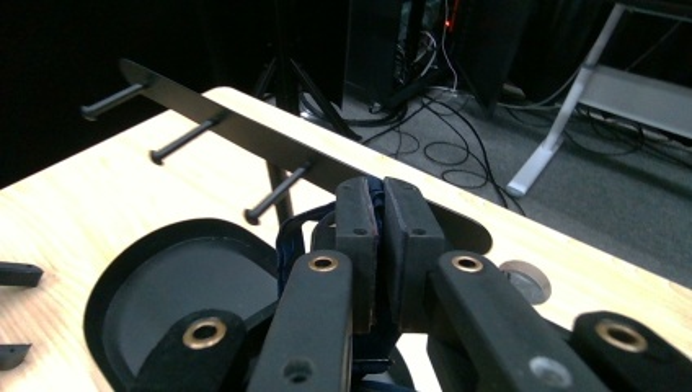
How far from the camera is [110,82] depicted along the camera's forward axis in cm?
105.2

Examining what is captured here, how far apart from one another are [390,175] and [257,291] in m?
0.216

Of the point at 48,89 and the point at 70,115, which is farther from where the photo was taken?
the point at 70,115

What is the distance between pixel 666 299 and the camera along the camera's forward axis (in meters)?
0.322

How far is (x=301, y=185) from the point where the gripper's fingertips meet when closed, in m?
0.330

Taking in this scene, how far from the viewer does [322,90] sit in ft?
5.064

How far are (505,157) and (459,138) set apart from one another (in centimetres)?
21.3

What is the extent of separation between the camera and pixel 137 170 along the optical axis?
0.458 metres

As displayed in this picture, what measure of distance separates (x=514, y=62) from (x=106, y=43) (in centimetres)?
172.1

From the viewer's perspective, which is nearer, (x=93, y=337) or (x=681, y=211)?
(x=93, y=337)

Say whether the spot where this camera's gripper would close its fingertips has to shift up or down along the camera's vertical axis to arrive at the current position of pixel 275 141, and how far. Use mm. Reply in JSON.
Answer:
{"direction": "up", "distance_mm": 34}

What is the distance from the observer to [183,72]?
1.225m

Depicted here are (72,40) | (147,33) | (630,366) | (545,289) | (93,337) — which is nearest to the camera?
(630,366)

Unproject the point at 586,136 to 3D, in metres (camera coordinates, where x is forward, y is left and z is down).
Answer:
(1.597, -1.094, -0.269)

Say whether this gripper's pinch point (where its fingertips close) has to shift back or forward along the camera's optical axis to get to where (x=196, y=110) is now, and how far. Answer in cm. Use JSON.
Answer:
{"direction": "forward", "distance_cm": 9.4}

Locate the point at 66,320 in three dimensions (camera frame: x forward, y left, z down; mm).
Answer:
(312, 248, 111)

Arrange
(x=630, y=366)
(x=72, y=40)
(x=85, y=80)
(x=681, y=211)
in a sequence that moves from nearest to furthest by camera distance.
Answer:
(x=630, y=366), (x=72, y=40), (x=85, y=80), (x=681, y=211)

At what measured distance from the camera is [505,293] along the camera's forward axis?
61mm

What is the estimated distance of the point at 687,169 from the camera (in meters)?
1.438

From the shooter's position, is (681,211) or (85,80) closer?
(85,80)

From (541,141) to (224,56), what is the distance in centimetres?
137.2

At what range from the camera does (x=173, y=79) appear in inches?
47.85

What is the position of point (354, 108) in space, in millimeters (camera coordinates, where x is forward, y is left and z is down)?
(1747, -47, -428)

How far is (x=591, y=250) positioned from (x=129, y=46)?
48.55 inches

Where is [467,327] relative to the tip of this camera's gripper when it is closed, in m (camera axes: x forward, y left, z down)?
(-0.055, -0.011, 0.015)

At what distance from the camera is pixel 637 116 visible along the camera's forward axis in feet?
4.077

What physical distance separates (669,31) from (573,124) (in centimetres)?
47.4
